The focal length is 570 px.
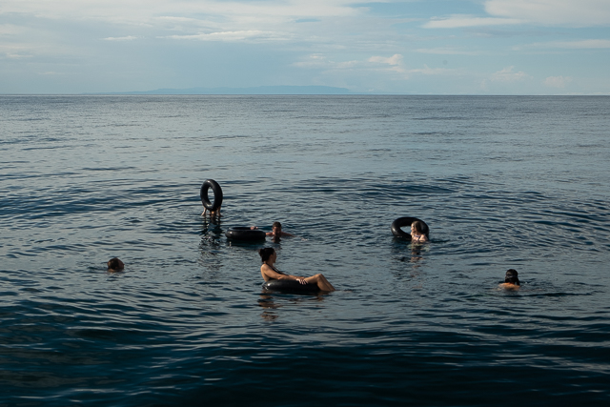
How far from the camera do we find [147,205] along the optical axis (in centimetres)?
2489

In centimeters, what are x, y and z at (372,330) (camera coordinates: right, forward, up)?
(130, 1093, -245)

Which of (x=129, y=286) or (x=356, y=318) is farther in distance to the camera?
(x=129, y=286)

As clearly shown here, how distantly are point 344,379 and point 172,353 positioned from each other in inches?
125

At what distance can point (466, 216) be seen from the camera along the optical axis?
22062 millimetres

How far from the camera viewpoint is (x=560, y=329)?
10.9 meters

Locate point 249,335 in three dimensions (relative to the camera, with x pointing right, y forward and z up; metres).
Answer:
(-1.06, 10.75, -2.50)

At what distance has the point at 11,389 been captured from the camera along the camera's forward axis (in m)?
8.83

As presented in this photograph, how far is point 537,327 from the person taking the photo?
11.0 meters

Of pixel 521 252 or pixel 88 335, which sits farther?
pixel 521 252

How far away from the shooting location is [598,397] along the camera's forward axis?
821 cm

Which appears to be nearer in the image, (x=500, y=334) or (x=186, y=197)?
(x=500, y=334)

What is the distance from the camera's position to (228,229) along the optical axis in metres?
19.2

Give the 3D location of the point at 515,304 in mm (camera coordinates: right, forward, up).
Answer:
(4614, 12406, -2218)

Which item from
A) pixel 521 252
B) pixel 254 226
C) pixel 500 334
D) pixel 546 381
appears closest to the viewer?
pixel 546 381

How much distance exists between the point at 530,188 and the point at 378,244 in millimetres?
14040

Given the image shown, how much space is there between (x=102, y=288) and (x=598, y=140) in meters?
54.8

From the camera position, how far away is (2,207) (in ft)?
80.0

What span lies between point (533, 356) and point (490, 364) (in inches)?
35.1

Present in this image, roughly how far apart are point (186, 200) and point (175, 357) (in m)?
17.0

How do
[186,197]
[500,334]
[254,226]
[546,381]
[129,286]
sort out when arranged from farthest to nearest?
1. [186,197]
2. [254,226]
3. [129,286]
4. [500,334]
5. [546,381]

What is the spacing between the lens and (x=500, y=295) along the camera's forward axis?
12992 millimetres

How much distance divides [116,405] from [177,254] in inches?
363
